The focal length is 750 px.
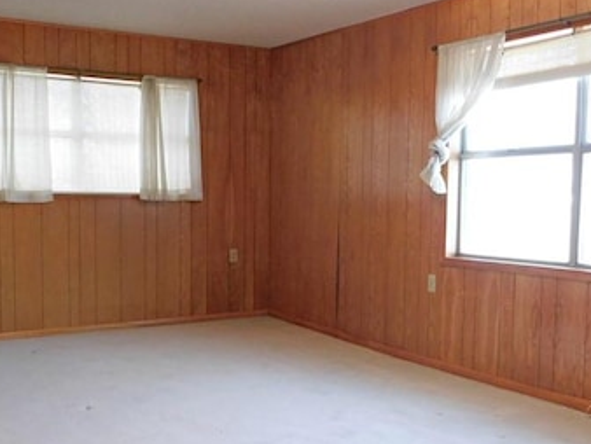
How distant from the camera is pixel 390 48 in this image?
5.17 metres

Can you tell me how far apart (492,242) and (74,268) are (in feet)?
10.7

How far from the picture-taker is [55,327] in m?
5.85

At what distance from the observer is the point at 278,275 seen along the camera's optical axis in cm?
659

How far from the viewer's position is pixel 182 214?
6383 millimetres

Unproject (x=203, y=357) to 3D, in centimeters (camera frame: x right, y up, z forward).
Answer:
(-62, -92, 503)

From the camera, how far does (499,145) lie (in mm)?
4386

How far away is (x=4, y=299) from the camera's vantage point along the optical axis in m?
5.66

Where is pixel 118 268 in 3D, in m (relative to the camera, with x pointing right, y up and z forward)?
(-1.43, -0.38, 6.10)

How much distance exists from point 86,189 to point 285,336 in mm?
1940

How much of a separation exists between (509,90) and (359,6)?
1250 mm

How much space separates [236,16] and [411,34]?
4.18 feet

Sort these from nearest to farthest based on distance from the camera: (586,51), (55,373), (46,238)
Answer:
(586,51) → (55,373) → (46,238)

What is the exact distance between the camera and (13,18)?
5587 mm

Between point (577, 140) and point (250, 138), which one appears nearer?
point (577, 140)

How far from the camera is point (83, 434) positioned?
3432 millimetres

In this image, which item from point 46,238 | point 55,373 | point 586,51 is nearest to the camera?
point 586,51

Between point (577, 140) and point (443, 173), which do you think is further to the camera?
point (443, 173)

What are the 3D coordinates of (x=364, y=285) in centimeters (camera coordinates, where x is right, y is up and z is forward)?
(51, -47, 547)

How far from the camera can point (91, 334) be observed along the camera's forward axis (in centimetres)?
580

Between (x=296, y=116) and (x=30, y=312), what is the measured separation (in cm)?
263

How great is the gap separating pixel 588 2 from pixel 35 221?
4.13 meters
